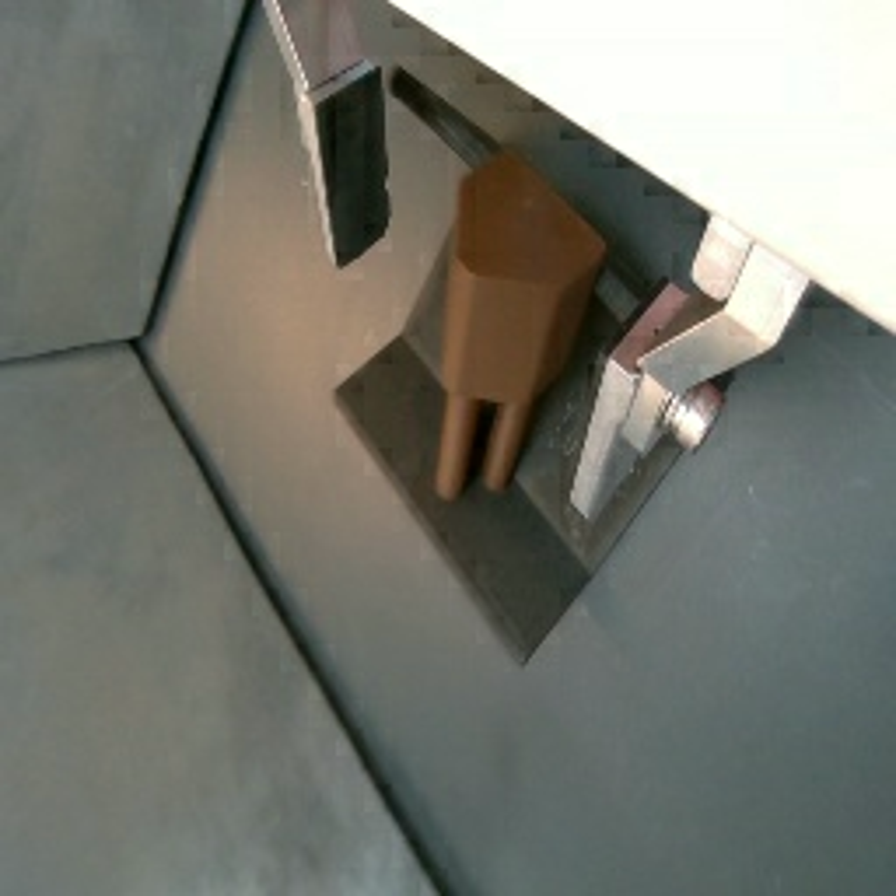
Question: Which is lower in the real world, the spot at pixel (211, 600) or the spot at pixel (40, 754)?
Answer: The spot at pixel (211, 600) is lower.

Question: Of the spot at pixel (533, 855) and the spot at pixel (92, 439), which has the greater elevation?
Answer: The spot at pixel (92, 439) is higher.

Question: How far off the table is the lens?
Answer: The camera is at 221 mm.

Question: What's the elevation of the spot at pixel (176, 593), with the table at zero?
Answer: It's 37 mm up.

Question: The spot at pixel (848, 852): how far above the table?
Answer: It's 0 mm up.

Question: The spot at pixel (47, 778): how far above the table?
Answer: It's 100 mm up.

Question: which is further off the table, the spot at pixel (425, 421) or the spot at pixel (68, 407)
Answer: The spot at pixel (68, 407) is higher.

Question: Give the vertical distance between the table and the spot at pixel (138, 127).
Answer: Its height is 29 mm.

